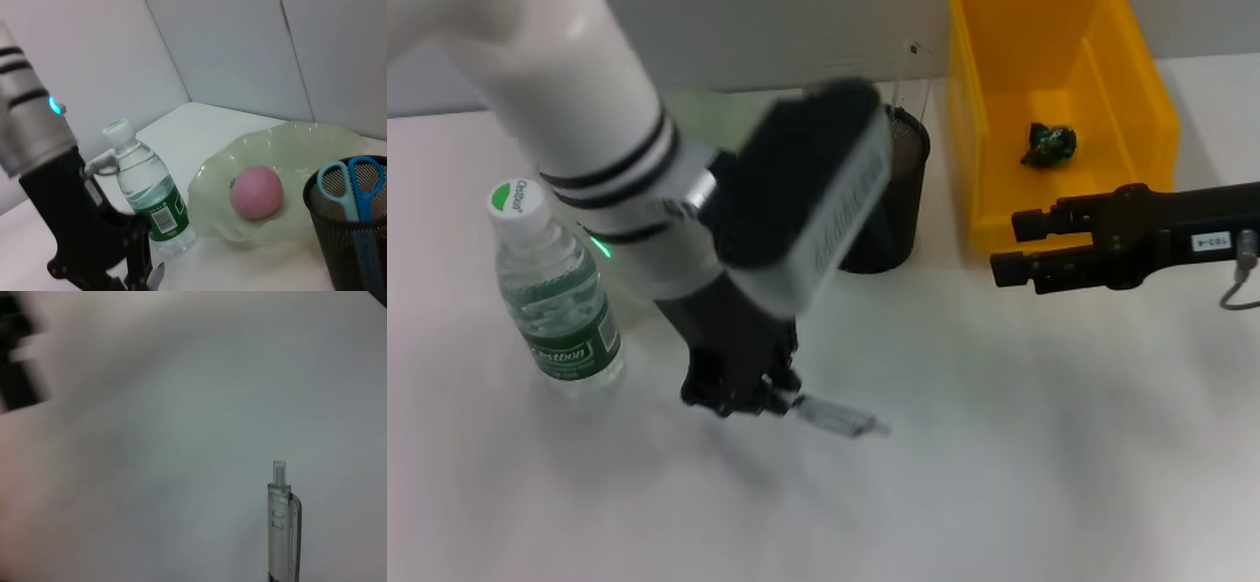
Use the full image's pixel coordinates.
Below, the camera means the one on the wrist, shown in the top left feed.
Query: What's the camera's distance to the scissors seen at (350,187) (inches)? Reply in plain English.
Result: Maybe 12 inches.
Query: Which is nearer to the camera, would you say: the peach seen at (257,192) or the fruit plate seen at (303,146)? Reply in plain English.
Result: That would be the peach.
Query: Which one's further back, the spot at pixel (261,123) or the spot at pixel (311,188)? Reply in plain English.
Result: The farther one is the spot at pixel (261,123).
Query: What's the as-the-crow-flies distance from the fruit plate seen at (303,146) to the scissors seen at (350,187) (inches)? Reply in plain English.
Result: 8 inches or so.
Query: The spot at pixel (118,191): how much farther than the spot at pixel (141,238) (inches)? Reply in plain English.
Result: Roughly 13 inches farther from the camera.
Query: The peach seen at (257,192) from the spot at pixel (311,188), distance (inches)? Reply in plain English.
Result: I get 5 inches.
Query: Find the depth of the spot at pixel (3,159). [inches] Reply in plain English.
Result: About 11 inches from the camera.
